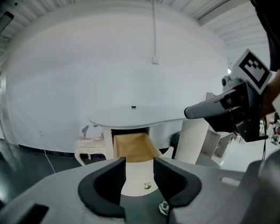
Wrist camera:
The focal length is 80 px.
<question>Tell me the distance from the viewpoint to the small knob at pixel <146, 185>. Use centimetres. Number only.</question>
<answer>23.0</answer>
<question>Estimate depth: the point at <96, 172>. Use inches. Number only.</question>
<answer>2.4</answer>
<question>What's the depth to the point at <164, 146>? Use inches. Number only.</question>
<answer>47.1</answer>
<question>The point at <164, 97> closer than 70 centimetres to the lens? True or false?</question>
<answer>false</answer>
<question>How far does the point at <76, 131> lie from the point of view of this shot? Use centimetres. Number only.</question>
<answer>87.4</answer>
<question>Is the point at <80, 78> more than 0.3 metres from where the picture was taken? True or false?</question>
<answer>true</answer>
